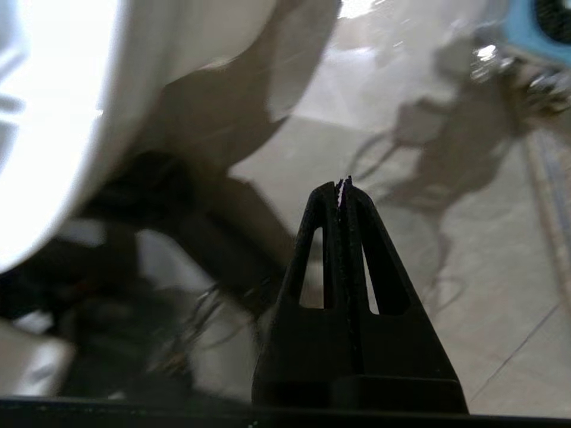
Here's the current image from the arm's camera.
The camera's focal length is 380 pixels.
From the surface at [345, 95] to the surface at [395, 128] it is 9 centimetres.
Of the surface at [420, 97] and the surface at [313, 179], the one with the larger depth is the surface at [313, 179].
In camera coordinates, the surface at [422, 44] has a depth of 50 centimetres.
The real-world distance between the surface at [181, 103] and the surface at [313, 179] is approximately 25 centimetres.
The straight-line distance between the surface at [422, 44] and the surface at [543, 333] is 50 centimetres.
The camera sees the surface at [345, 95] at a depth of 56 centimetres.
